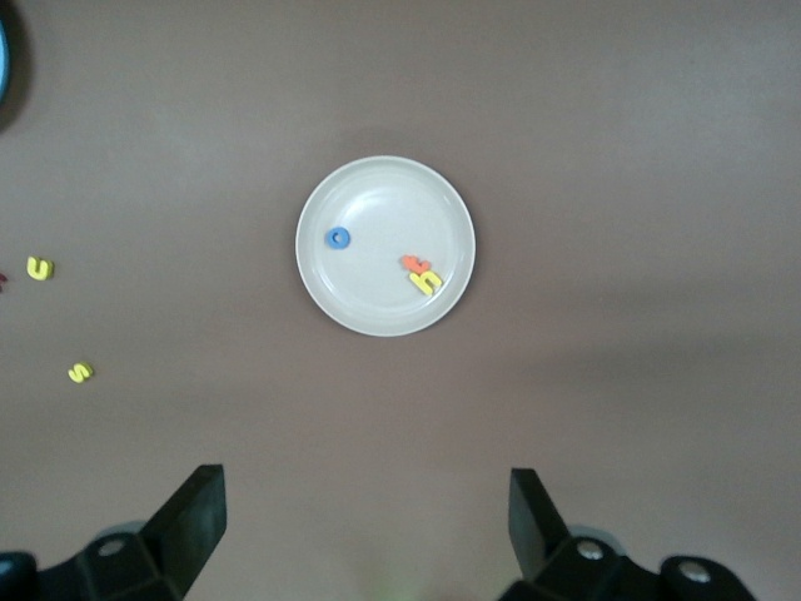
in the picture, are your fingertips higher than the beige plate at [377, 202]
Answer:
no
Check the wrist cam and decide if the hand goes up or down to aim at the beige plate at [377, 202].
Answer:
up
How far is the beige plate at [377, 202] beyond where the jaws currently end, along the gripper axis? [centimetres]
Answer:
39.7 centimeters
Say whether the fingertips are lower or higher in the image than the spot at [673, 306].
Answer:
lower
